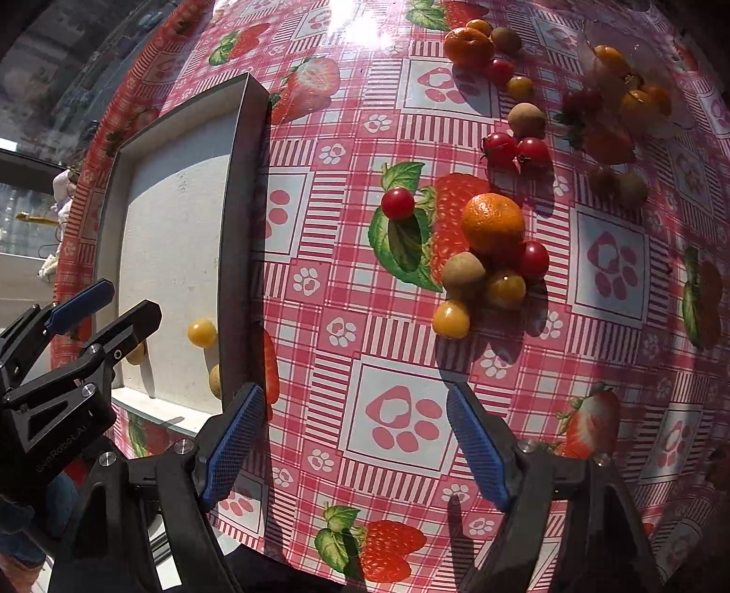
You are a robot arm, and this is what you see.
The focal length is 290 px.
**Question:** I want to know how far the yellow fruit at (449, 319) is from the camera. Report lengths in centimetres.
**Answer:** 15.0 cm.

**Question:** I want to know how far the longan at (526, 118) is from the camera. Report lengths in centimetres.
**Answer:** 14.1 cm.

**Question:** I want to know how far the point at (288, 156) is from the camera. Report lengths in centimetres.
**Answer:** 19.8 cm.

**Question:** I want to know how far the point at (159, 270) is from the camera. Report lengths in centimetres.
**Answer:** 22.0 cm.

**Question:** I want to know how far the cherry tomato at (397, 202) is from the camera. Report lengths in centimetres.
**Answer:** 16.1 cm.

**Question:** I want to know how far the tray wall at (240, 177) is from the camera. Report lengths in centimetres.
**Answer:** 17.9 cm.

